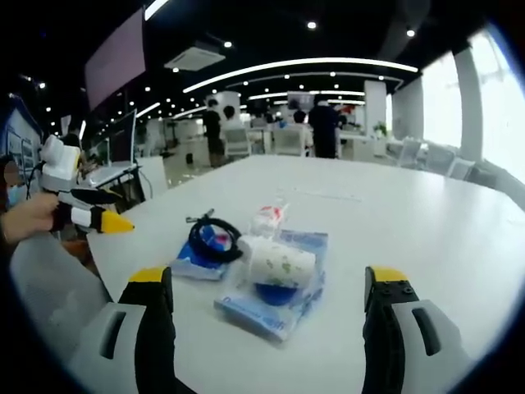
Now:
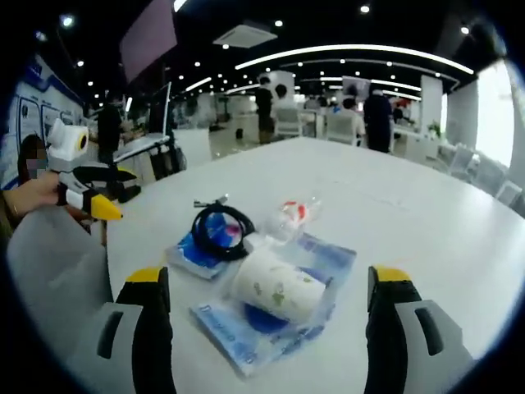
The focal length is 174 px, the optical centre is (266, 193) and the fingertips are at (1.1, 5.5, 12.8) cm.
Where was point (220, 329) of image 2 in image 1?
[246, 311]
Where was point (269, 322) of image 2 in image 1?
[280, 294]
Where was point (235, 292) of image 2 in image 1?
[250, 275]
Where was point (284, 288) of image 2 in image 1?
[288, 258]
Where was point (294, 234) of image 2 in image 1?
[275, 231]
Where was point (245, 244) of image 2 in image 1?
[239, 244]
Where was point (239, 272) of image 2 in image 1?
[252, 255]
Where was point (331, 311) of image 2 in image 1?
[323, 277]
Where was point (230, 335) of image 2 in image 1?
[255, 313]
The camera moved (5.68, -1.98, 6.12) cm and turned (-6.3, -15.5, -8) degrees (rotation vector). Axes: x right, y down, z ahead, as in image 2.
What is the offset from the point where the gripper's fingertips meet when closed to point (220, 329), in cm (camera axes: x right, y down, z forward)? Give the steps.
Match in image 1: (246, 311)
Lens distortion: too large to triangulate
Depth by eye ≈ 13.9 cm
Right of the camera ≈ -5.0 cm
Down from the camera ≈ 14.6 cm
From the fingertips = (right, down, depth) - fingertips = (-5.0, 14.6, 13.9) - (1.1, 5.5, 12.8) = (-6.1, 9.1, 1.1) cm
Between the fingers? no
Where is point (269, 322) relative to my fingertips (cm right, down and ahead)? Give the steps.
Match in image 1: (280, 294)
Lens distortion: noticeable, but triangulation still works here
Corrected for the turn = (280, 294) rotated by (6.3, 15.5, 8) degrees = (314, 278)
Parallax in x = 314 - 269 = 45 px
Pixels from centre = 314 - 266 = 48 px
Depth = (focal length × move right - pixels from centre × move ahead) / parallax = (174 × 5.68 - 48 × 6.12) / 45 = (988.32 - 293.76) / 45 = 694.56 / 45 = 15.4 cm
Right of the camera ≈ 0.3 cm
Down from the camera ≈ 14.3 cm
From the fingertips = (right, down, depth) - fingertips = (0.3, 14.3, 15.4) - (1.1, 5.5, 12.8) = (-0.8, 8.8, 2.6) cm
Between the fingers? no
